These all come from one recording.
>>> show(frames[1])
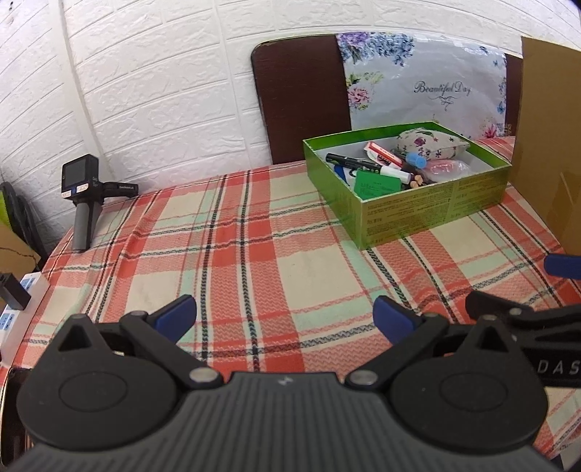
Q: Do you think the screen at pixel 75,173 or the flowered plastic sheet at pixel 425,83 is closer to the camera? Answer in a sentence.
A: The screen is nearer the lens.
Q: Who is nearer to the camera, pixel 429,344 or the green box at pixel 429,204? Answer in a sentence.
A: It's pixel 429,344.
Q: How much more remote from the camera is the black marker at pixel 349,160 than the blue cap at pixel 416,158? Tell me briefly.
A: Approximately 6.8 cm.
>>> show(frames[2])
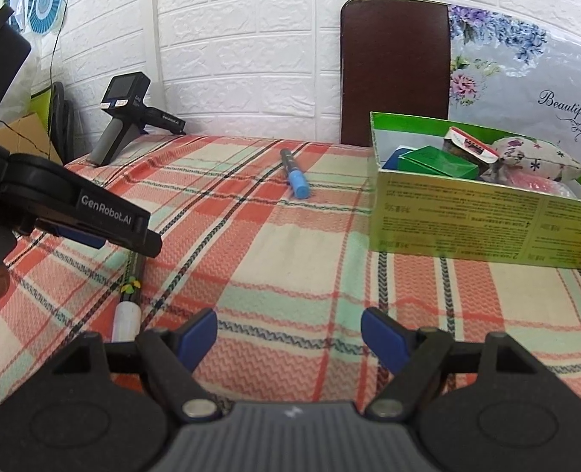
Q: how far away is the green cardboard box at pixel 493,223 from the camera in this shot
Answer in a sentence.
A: Its depth is about 20.3 cm.
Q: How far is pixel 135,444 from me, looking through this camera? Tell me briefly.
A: Close to 4.2 cm.
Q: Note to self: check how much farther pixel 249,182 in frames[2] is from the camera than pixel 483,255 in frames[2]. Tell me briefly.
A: Looks like 13.9 cm.
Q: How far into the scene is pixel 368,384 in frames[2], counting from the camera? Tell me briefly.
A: 15.3 cm, roughly.
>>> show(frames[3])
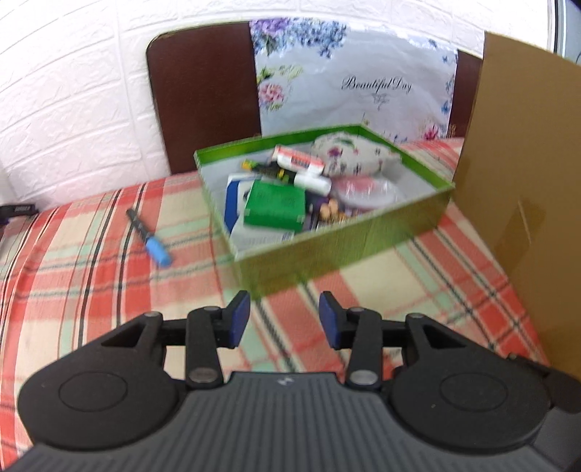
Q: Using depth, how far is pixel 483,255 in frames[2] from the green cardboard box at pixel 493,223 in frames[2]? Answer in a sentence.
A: I get 3.1 cm.
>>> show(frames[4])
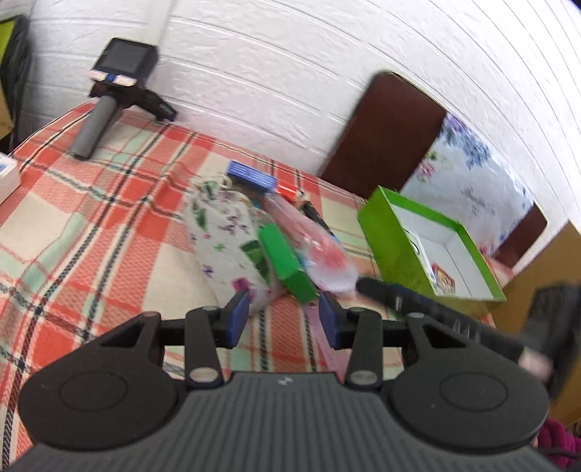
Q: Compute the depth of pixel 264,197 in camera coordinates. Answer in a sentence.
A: Pixel 264,197 sits about 28.0 cm away.
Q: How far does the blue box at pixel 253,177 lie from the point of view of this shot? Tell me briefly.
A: 28.2 cm or so.
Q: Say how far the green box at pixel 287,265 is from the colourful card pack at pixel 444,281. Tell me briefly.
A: approx 34.3 cm
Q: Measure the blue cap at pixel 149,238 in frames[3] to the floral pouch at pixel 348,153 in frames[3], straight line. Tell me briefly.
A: Approximately 24.4 cm.
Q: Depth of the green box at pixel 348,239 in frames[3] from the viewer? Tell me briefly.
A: About 23.5 cm from the camera.
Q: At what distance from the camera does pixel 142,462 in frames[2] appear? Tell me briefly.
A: Around 3.8 cm.
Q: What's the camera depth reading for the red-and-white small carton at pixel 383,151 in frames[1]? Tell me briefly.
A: Somewhere near 33.8 cm.
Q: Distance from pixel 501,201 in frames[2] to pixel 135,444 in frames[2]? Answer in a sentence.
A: That's roughly 24.3 cm.
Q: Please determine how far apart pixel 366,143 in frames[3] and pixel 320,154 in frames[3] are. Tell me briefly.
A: 5.7 cm or so.
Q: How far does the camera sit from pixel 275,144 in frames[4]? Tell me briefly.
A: 45.6 cm.
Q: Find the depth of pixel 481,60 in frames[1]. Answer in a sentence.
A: That's 38.6 cm.
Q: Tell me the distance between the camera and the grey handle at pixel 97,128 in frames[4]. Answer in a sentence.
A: That's 25.9 cm.
